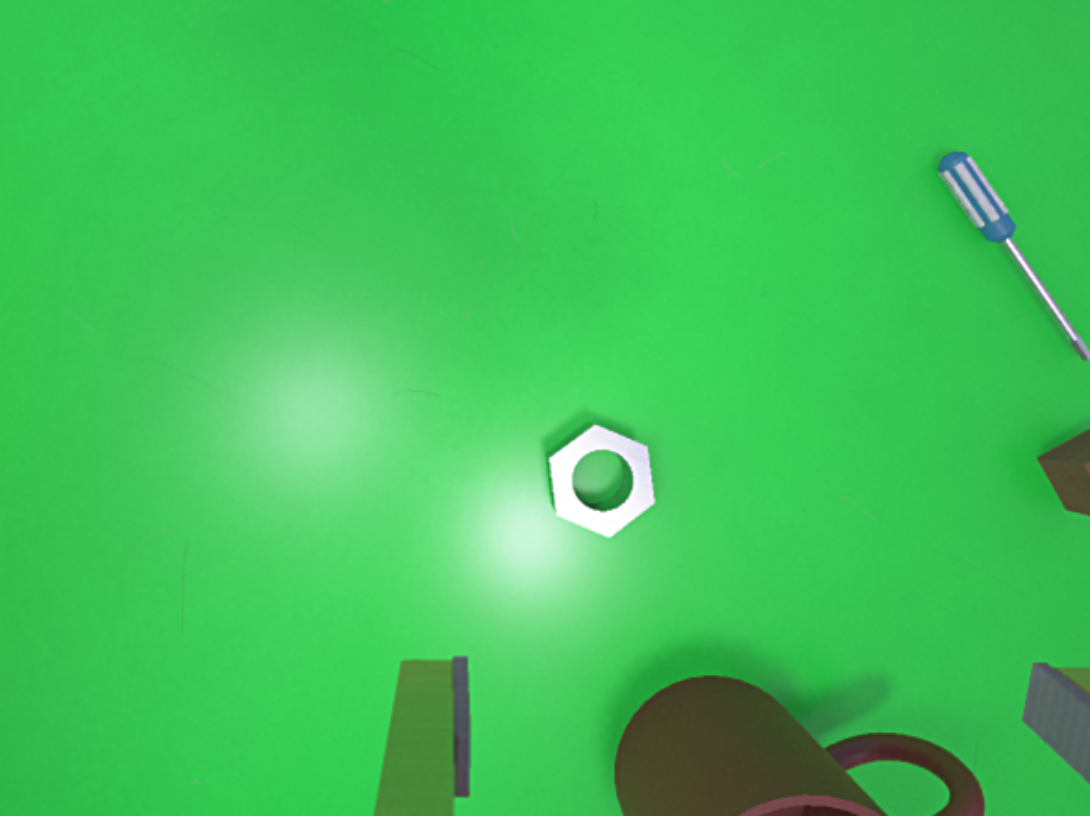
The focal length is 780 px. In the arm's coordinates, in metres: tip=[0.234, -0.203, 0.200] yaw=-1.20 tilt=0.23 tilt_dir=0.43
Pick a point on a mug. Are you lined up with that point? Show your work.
Mug: pixel (763, 763)
Where the gripper would land: (553, 473)
Error right in the picture ≈ 0.064 m
Error up in the picture ≈ -0.087 m
Picture right, in the arm's axes = (cos(yaw), sin(yaw)) = (cos(-1.20), sin(-1.20)) = (0.362, -0.932)
Picture up, in the arm's axes = (-sin(yaw), cos(yaw)) = (0.932, 0.362)
Move = error right · picture right + error up · picture up = 0.064 · (0.362, -0.932) + (-0.087) · (0.932, 0.362) = (-0.058, -0.091) m
Goal = tip + move = (0.234, -0.203) + (-0.058, -0.091) = (0.176, -0.294) m
Distance to move = √((-0.058)² + (-0.091)²) = 0.108 m
Lined up (within 0.02 m)? 0.108 ≥ 0.02, so no
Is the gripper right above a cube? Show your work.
Cube: pixel (1085, 472)
Where the gripper would land: (553, 473)
Error right in the picture ≈ 0.206 m
Error up in the picture ≈ 0.003 m
Picture right, in the arm's axes = (cos(yaw), sin(yaw)) = (cos(-1.20), sin(-1.20)) = (0.362, -0.932)
Picture up, in the arm's axes = (-sin(yaw), cos(yaw)) = (0.932, 0.362)
Move = error right · picture right + error up · picture up = 0.206 · (0.362, -0.932) + 0.003 · (0.932, 0.362) = (0.077, -0.191) m
Goal = tip + move = (0.234, -0.203) + (0.077, -0.191) = (0.311, -0.394) m
Distance to move = √(0.077² + (-0.191)²) = 0.206 m
Lined up (within 0.02 m)? 0.206 ≥ 0.02, so no
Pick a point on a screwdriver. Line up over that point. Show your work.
Screwdriver: pixel (1000, 230)
Where the gripper would land: (553, 473)
Error right in the picture ≈ 0.183 m
Error up in the picture ≈ 0.100 m
Picture right, in the arm's axes = (cos(yaw), sin(yaw)) = (cos(-1.20), sin(-1.20)) = (0.362, -0.932)
Picture up, in the arm's axes = (-sin(yaw), cos(yaw)) = (0.932, 0.362)
Move = error right · picture right + error up · picture up = 0.183 · (0.362, -0.932) + 0.100 · (0.932, 0.362) = (0.159, -0.134) m
Goal = tip + move = (0.234, -0.203) + (0.159, -0.134) = (0.393, -0.337) m
Distance to move = √(0.159² + (-0.134)²) = 0.208 m
Lined up before moving (within 0.02 m)? 0.208 ≥ 0.02, so no
